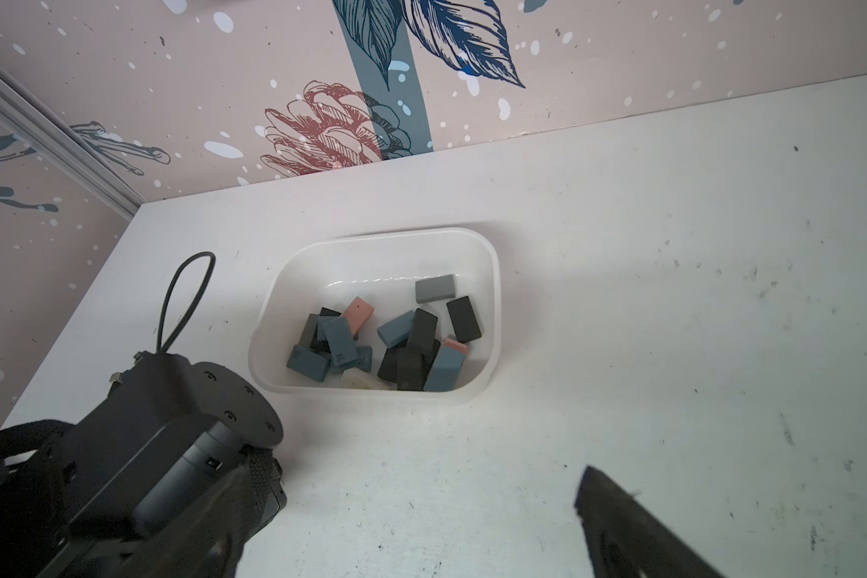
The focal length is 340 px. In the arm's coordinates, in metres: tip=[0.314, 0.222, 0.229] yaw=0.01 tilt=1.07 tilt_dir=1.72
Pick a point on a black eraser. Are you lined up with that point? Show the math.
Black eraser: at (458, 308)
Spot straight below the gripper: (480, 519)
Gap right in the image ~ -0.002 m
Gap up in the image ~ 0.180 m
Image right, in the arm's axes = (cos(yaw), sin(yaw)) = (cos(0.01), sin(0.01)) = (1.000, 0.010)
Image up, in the arm's axes = (-sin(yaw), cos(yaw)) = (-0.010, 1.000)
Move = gap right * image right + gap up * image up = -0.002 * (1.000, 0.010) + 0.180 * (-0.010, 1.000) = (-0.004, 0.180) m
Goal = tip + move = (0.314, 0.222) + (-0.004, 0.180) = (0.310, 0.402) m
Length of the move = sqrt((-0.004)**2 + 0.180**2) = 0.180 m
Lined up (within 0.02 m)? 0.180 >= 0.02, so no
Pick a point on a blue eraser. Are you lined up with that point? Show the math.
Blue eraser: at (306, 362)
Spot straight below the gripper: (480, 519)
Gap right in the image ~ -0.173 m
Gap up in the image ~ 0.137 m
Image right, in the arm's axes = (cos(yaw), sin(yaw)) = (cos(0.01), sin(0.01)) = (1.000, 0.010)
Image up, in the arm's axes = (-sin(yaw), cos(yaw)) = (-0.010, 1.000)
Move = gap right * image right + gap up * image up = -0.173 * (1.000, 0.010) + 0.137 * (-0.010, 1.000) = (-0.174, 0.135) m
Goal = tip + move = (0.314, 0.222) + (-0.174, 0.135) = (0.140, 0.357) m
Length of the move = sqrt((-0.174)**2 + 0.135**2) = 0.220 m
Lined up (within 0.02 m)? 0.220 >= 0.02, so no
